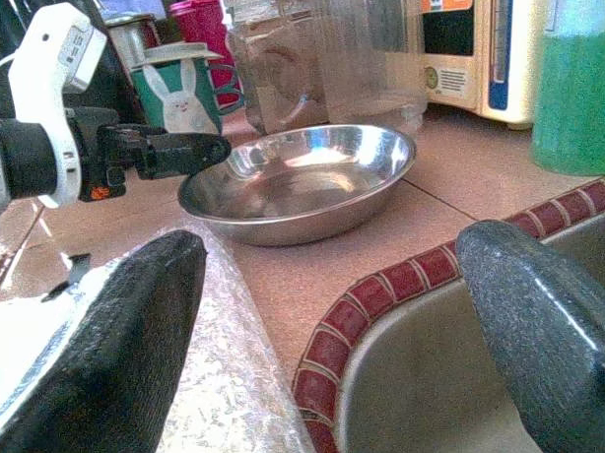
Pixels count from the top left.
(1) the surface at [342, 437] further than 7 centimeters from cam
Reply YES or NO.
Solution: YES
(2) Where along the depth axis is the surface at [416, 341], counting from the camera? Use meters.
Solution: roughly 0.200 meters
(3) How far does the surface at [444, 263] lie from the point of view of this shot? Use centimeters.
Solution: roughly 20.3 centimeters
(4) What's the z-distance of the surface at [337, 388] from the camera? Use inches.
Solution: roughly 6.2 inches
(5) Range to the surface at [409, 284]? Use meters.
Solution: roughly 0.197 meters
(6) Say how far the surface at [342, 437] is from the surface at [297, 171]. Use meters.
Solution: roughly 0.222 meters
